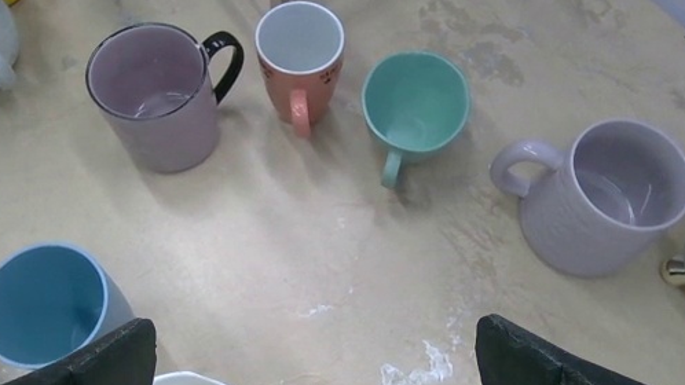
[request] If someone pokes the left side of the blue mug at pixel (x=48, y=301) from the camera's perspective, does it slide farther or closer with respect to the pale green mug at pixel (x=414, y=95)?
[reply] closer
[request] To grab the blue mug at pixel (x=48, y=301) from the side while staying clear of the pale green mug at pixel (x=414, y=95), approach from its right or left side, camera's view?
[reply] left
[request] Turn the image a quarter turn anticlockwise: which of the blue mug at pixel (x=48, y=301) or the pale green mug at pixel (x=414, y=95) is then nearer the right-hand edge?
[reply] the blue mug
